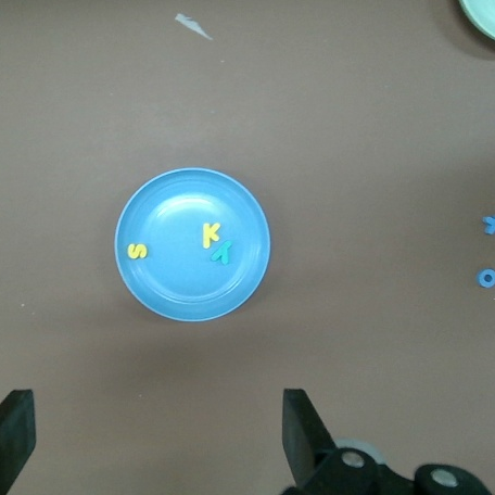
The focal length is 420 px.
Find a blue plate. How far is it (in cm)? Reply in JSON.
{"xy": [191, 267], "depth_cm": 55.7}
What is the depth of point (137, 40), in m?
0.537
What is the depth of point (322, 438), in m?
0.115
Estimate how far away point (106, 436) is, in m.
0.582
